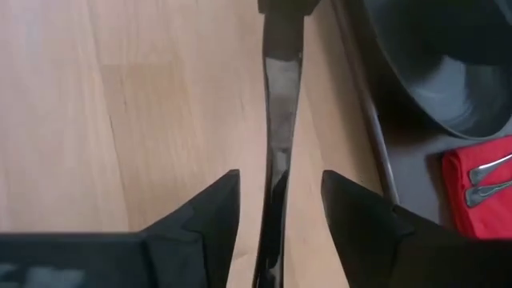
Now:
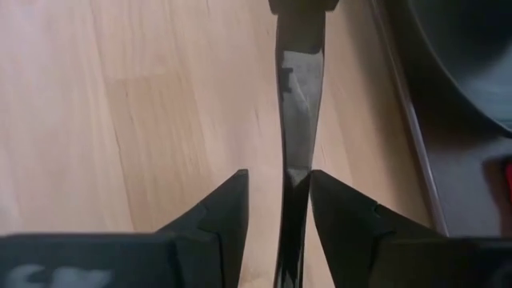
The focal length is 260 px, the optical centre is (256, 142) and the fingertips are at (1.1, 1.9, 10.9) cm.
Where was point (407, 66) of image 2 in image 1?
[369, 73]
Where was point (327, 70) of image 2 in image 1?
[303, 71]
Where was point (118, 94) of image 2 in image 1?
[114, 85]
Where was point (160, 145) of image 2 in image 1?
[154, 136]
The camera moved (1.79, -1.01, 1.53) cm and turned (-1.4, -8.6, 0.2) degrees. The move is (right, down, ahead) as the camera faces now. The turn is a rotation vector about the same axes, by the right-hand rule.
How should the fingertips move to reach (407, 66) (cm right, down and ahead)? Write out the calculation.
Match in image 1: (369, 73)
Lens distortion: small, but the shift is too small to rely on once the turn is undone
Depth ~ 17.9 cm
Right of the camera ~ 10.6 cm
Down from the camera ~ -5.3 cm
From the fingertips = (right, down, depth) - fingertips = (10.6, -5.3, 17.9) - (1.1, 1.9, 10.9) = (9.5, -7.2, 7.0) cm
Would the fingertips close on that exact spot? no
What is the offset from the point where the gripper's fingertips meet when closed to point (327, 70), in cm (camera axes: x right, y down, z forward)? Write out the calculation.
Match in image 1: (303, 71)
Lens distortion: small
Corrected for the turn = (303, 71) rotated by (1.4, 8.6, -0.2) degrees = (345, 61)
Shift in x = 345 - 327 = 18 px
Pixels from centre = 345 - 256 = 89 px
Depth = (focal length * move right - pixels from centre * move ahead) / shift = (260 * 1.79 - 89 * 1.53) / 18 = (465.4 - 136.17) / 18 = 329.23 / 18 = 18.3 cm
Right of the camera = (x - centre x) * depth / focal length = (327 - 256) * 18.3 / 260 = 5.0 cm
Down from the camera = (y - centre y) * depth / focal length = (70 - 142) * 18.3 / 260 = -5.1 cm
From the fingertips = (right, down, depth) - fingertips = (5.0, -5.1, 18.3) - (1.1, 1.9, 10.9) = (3.9, -7.0, 7.4) cm
Would the fingertips close on that exact spot? no
